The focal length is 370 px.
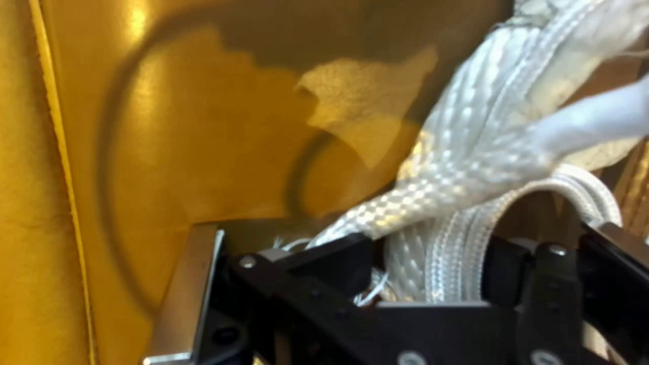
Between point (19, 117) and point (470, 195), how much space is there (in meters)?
0.15

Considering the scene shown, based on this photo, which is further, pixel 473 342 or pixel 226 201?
pixel 226 201

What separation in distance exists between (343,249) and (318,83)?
0.06 metres

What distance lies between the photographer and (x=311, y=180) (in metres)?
0.15

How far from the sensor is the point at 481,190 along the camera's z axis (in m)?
0.12

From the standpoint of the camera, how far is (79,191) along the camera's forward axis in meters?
0.14

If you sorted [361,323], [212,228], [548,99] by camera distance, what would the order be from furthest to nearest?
1. [212,228]
2. [548,99]
3. [361,323]

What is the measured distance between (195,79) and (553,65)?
116 millimetres

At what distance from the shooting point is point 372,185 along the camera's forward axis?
0.16 metres

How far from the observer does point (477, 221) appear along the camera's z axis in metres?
0.13

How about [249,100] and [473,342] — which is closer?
[473,342]

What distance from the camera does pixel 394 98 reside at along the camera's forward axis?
0.14m

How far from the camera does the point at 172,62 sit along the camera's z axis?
0.12 meters

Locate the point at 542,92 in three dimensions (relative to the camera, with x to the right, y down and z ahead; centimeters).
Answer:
(6.9, -2.9, 11.8)

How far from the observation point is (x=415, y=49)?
0.451 ft

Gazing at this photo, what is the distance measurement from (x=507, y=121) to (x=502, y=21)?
4.4cm

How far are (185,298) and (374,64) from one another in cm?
10.0

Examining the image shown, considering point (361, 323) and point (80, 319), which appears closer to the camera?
point (361, 323)

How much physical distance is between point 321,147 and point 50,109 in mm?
96

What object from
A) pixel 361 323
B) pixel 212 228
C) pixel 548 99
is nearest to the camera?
pixel 361 323

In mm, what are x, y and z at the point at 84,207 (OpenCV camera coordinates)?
(-90, 9, 140)

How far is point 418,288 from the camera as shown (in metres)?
0.14

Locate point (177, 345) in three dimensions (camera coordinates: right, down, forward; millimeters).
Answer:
(-32, 36, 83)
